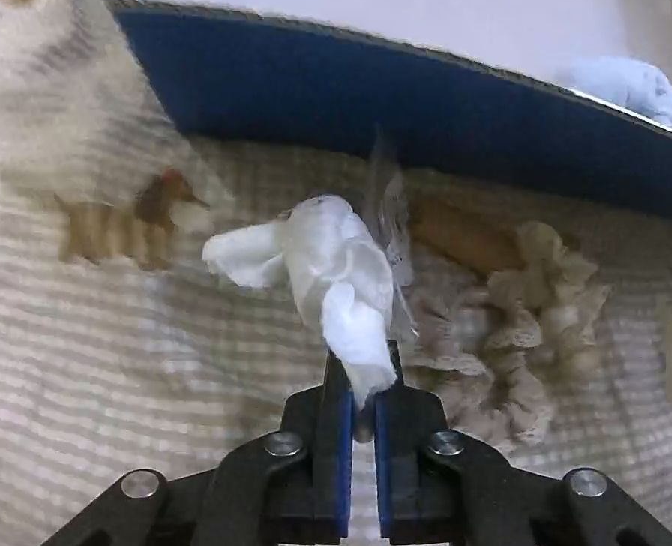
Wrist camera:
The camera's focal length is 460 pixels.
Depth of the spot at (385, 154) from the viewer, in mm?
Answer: 179 millimetres.
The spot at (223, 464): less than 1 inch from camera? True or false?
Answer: False.
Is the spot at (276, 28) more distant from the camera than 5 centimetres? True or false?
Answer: True.
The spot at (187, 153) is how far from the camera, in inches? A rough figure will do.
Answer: 7 inches.
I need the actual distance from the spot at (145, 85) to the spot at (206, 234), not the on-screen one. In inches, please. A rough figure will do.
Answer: 3 inches.
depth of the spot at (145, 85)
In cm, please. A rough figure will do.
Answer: 20 centimetres.
